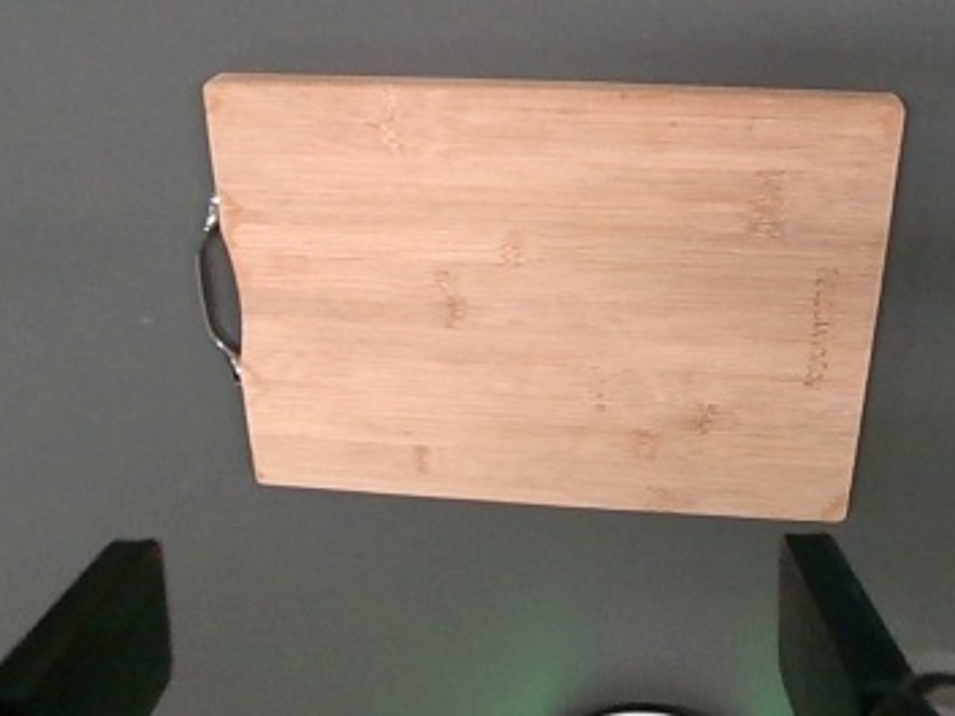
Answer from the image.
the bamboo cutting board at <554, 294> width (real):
328 millimetres
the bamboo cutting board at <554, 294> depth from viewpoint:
531 millimetres
